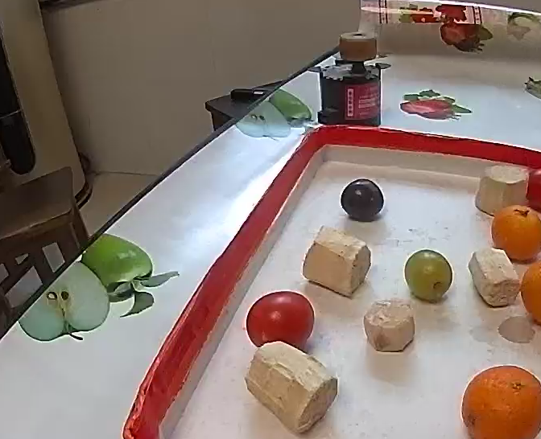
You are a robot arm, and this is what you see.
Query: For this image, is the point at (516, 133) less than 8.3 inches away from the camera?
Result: Nope.
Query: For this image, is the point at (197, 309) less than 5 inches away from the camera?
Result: Nope.
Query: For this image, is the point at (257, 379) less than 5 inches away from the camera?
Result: Nope.
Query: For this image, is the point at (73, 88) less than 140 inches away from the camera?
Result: Yep.
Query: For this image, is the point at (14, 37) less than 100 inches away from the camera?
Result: Yep.
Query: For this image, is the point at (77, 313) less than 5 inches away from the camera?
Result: Nope.
